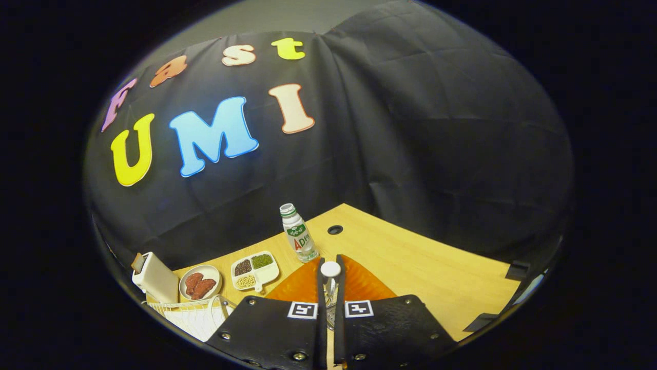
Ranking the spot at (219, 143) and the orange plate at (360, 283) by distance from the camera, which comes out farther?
the spot at (219, 143)
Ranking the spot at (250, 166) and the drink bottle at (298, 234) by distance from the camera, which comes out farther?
the spot at (250, 166)
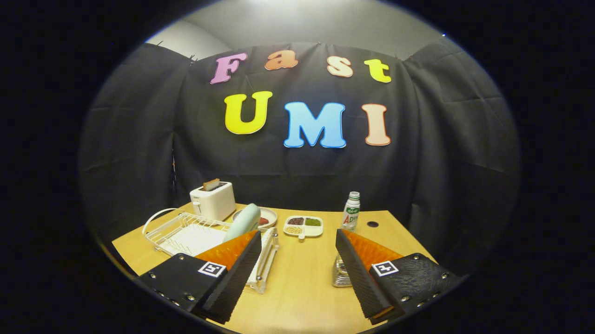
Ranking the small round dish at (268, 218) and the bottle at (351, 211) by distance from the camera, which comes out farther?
the small round dish
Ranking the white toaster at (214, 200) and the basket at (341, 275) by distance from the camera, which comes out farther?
the white toaster
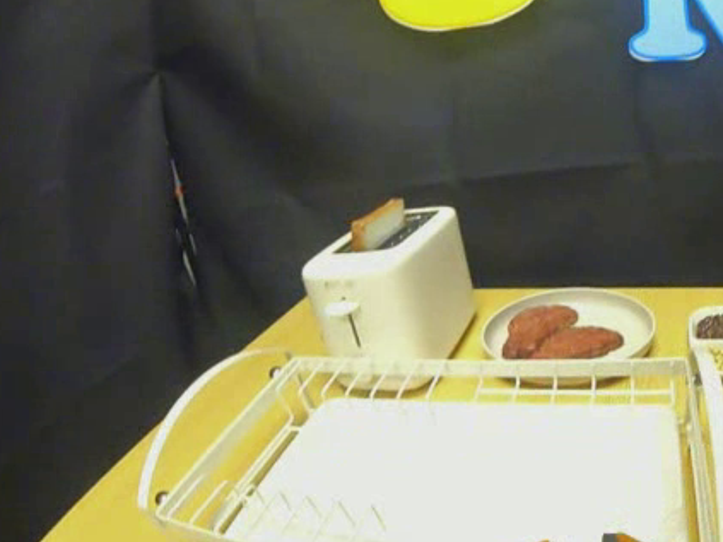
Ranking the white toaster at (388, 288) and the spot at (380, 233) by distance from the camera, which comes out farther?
the spot at (380, 233)
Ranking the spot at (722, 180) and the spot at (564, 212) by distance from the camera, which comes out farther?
the spot at (564, 212)
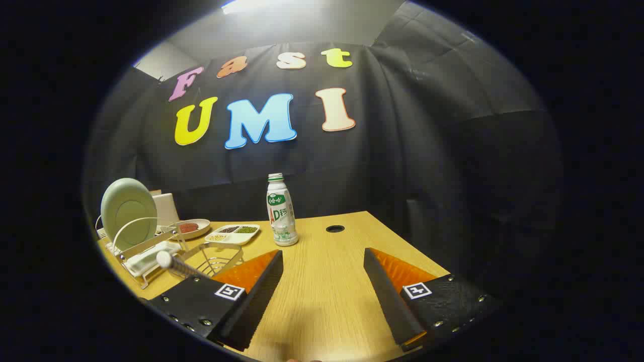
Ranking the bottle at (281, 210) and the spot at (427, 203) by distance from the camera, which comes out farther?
the spot at (427, 203)
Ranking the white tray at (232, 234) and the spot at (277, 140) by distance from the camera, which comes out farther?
the spot at (277, 140)
